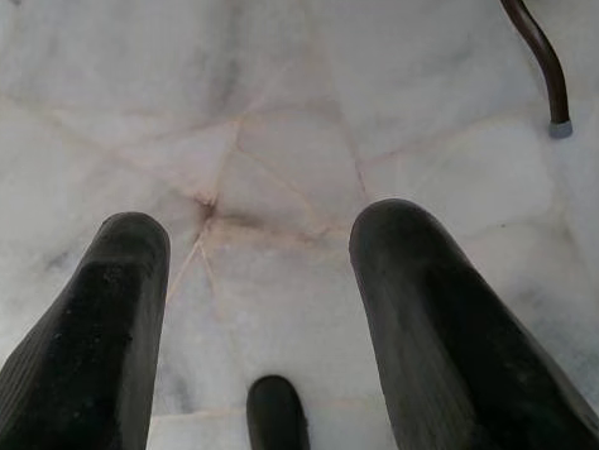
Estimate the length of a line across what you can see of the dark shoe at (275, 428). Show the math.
Real size ≈ 7.0 cm
Endpoints: (249, 432), (306, 424)
Size in the image = sqrt((306 - 249)^2 + (432 - 424)^2) = 58 px
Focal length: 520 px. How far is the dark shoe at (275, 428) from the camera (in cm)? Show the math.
Depth = focal length * real size / size in the image = 520 * 7.0 / 58 = 62.8 cm
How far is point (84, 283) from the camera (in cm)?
7.2
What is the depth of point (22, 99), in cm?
75.2
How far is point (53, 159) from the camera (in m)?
0.726
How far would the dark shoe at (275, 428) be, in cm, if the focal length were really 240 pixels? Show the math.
Depth = focal length * real size / size in the image = 240 * 7.0 / 58 = 29.0 cm
